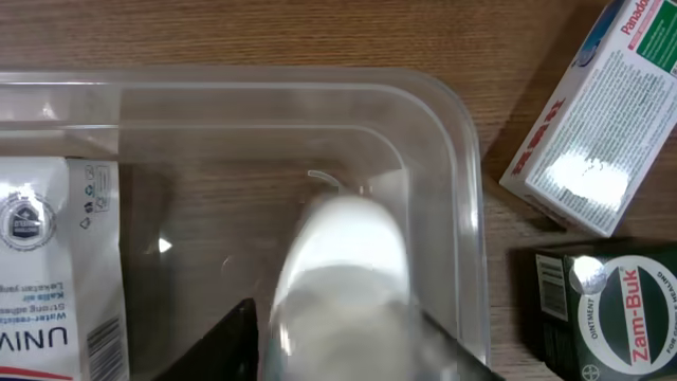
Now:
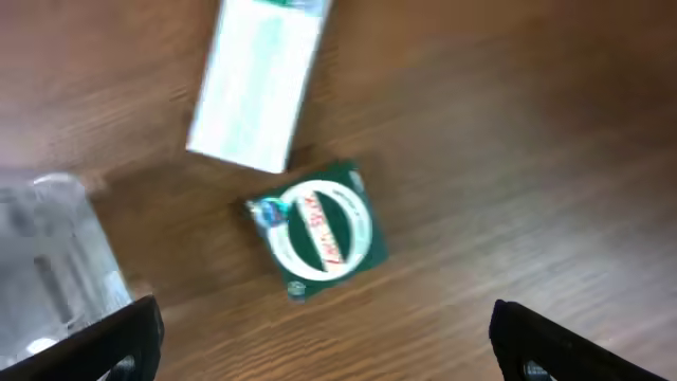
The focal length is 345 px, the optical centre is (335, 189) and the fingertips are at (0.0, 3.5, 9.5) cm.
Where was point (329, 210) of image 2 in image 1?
[649, 293]
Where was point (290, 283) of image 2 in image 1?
[585, 364]
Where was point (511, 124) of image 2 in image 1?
out of view
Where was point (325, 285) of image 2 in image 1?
[622, 377]
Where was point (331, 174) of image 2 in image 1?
[664, 256]
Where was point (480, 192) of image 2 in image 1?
out of view
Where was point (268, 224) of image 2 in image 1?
[583, 290]
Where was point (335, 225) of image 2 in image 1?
[652, 313]
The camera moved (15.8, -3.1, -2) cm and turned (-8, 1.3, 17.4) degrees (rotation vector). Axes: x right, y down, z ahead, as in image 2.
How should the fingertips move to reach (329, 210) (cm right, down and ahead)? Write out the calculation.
Same point in image 1: (649, 293)
Lens distortion: small
Without the rotation = (649, 293) rotated by (8, -1.3, -17.4) degrees = (640, 148)
Disparity in x = 640 − 329 = 311 px
Pixels from centre = 640 − 335 = 305 px
Depth = (focal length × move right − pixels from centre × move ahead) ÷ disparity = (345 × 15.8 − 305 × (-2)) ÷ 311 = (5451 − (-610)) ÷ 311 = 6061 ÷ 311 = 19.5 cm
Right of the camera = (x − centre x) × depth ÷ focal length = (329 − 335) × 19.5 ÷ 345 = -0.3 cm
Down from the camera = (y − centre y) × depth ÷ focal length = (210 − 189) × 19.5 ÷ 345 = 1.2 cm
Offset = (right, down, depth) − fingertips = (-0.3, 1.2, 19.5) − (0.0, 3.5, 9.5) = (-0.3, -2.3, 10.0) cm
Would closing now pinch that exact spot? no
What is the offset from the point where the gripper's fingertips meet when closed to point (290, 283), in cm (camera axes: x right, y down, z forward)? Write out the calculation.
Same point in image 1: (585, 364)
Lens distortion: small
Without the rotation = (585, 364) rotated by (8, -1.3, -17.4) degrees = (594, 231)
Disparity in x = 594 − 290 = 304 px
Pixels from centre = 594 − 335 = 259 px
Depth = (focal length × move right − pixels from centre × move ahead) ÷ disparity = (345 × 15.8 − 259 × (-2)) ÷ 304 = (5451 − (-518)) ÷ 304 = 5969 ÷ 304 = 19.6 cm
Right of the camera = (x − centre x) × depth ÷ focal length = (290 − 335) × 19.6 ÷ 345 = -2.6 cm
Down from the camera = (y − centre y) × depth ÷ focal length = (283 − 189) × 19.6 ÷ 345 = 5.3 cm
Offset = (right, down, depth) − fingertips = (-2.6, 5.3, 19.6) − (0.0, 3.5, 9.5) = (-2.6, 1.8, 10.1) cm
Would closing now pinch that exact spot? no
